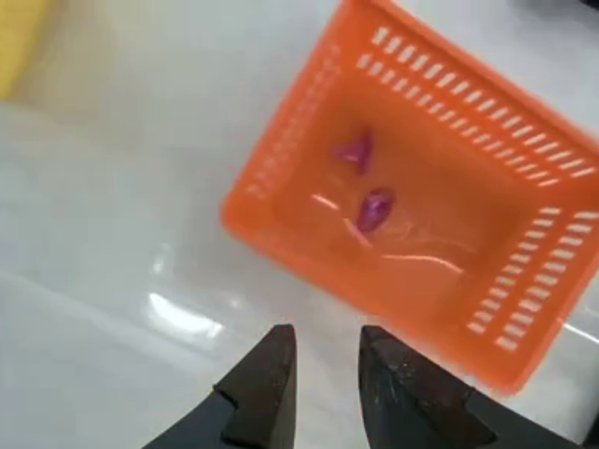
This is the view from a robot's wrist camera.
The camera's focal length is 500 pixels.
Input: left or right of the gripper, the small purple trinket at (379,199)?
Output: From what I can see, right.
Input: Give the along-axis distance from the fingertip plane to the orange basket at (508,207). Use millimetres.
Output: That'd be 164 millimetres.
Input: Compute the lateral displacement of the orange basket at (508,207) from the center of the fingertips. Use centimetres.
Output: Just about 10.7 centimetres to the right.
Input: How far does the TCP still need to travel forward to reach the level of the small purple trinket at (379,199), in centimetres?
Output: 15.7 centimetres ahead.
